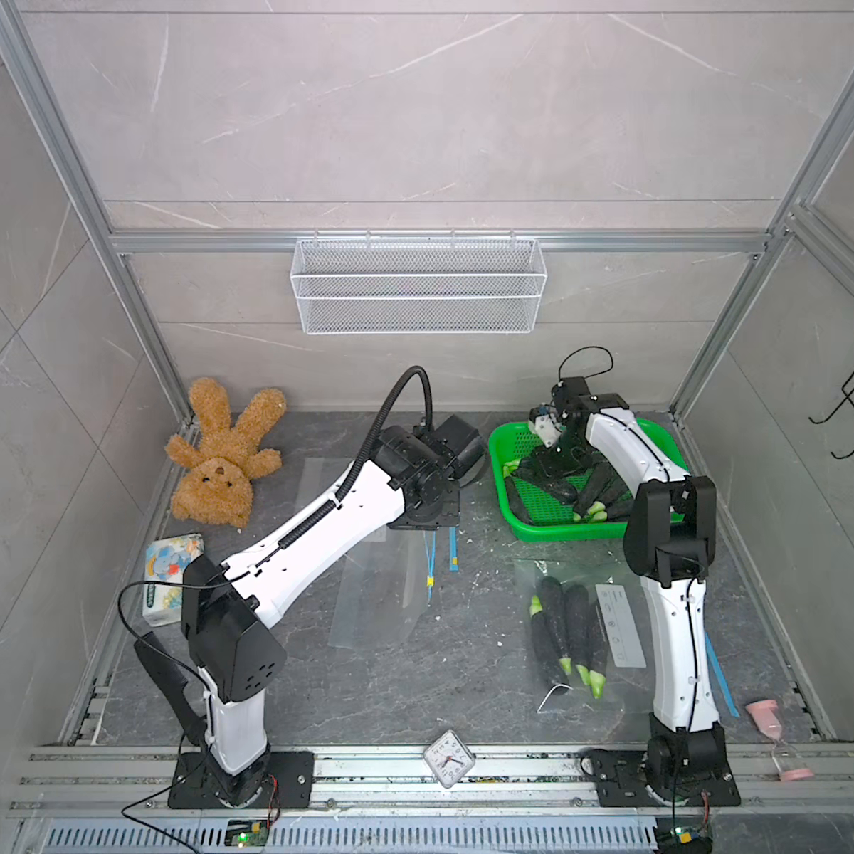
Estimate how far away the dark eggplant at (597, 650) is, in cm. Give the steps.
Endpoints: (597, 601), (597, 699)
True size ≈ 15.2 cm
Apparent size = 699 - 601 = 98 px
Focal length ≈ 520 px
Depth = focal length * true size / apparent size = 520 * 15.2 / 98 = 80.7 cm
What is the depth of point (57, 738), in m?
0.834
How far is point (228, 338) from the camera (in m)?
1.114
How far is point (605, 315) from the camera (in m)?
1.076
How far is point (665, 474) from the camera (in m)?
0.666
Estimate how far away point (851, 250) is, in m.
0.786
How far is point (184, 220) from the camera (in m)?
0.917
